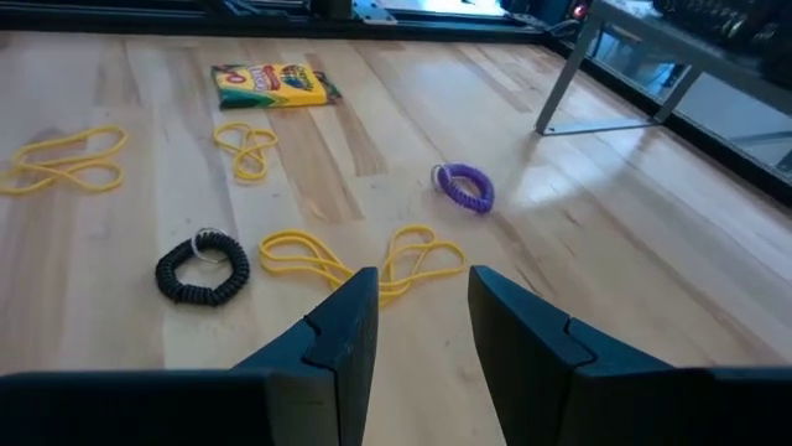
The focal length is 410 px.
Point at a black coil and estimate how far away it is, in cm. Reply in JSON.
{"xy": [182, 292], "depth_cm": 21.6}
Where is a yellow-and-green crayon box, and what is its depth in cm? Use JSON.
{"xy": [267, 86], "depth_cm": 38.5}
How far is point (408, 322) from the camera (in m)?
0.24
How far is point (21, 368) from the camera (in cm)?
18.1
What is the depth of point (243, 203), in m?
0.28
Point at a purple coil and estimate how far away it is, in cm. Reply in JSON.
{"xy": [447, 172], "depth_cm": 32.7}
